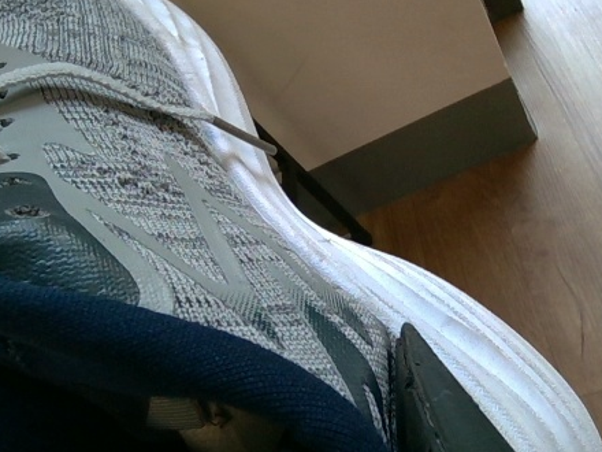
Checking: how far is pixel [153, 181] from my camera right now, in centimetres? Around 10.5cm
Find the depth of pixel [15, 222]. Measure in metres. Around 0.079m
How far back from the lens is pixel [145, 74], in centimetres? Around 14.4cm
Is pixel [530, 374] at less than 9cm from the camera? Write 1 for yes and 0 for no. 0
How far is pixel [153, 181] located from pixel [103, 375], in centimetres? Around 4.4cm
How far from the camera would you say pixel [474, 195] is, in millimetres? Around 691mm
